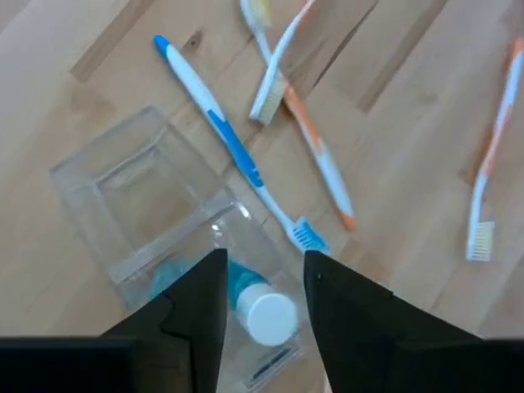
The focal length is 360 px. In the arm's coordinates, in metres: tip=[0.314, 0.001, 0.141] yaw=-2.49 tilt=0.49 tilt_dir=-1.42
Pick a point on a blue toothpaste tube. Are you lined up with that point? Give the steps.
Blue toothpaste tube: pixel (266, 312)
Where the gripper would land: (201, 244)
Offset right in the picture ~ 0.014 m
Offset up in the picture ~ -0.025 m
Picture right, in the arm's axes = (cos(yaw), sin(yaw)) = (cos(-2.49), sin(-2.49)) = (-0.795, -0.606)
Picture up, in the arm's axes = (-sin(yaw), cos(yaw)) = (0.606, -0.795)
Move = offset right * picture right + offset up * picture up = 0.014 * (-0.795, -0.606) + (-0.025) * (0.606, -0.795) = (-0.026, 0.011) m
Goal = tip + move = (0.314, 0.001) + (-0.026, 0.011) = (0.288, 0.012) m
Distance to move = sqrt((-0.026)**2 + 0.011**2) = 0.028 m
Lined up (within 0.02 m)? 0.028 >= 0.02, so no
